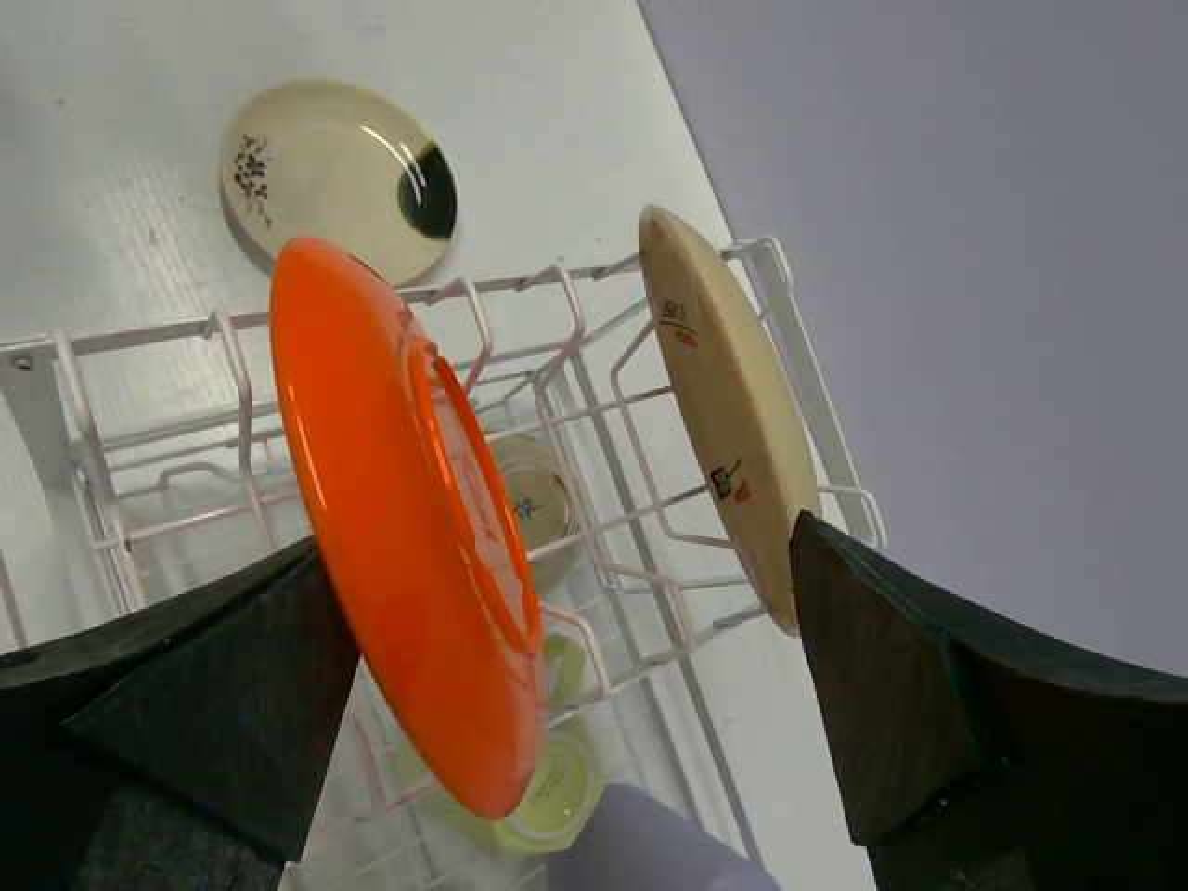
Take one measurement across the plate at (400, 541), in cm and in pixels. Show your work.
Actual size ~ 14.2 cm
Edge pixels: (314, 238), (514, 809)
Size in pixels = sqrt((514 - 314)**2 + (809 - 238)**2) = 605 px
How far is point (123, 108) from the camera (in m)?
0.439
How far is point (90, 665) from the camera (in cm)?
7.4
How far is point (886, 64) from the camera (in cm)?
52.1
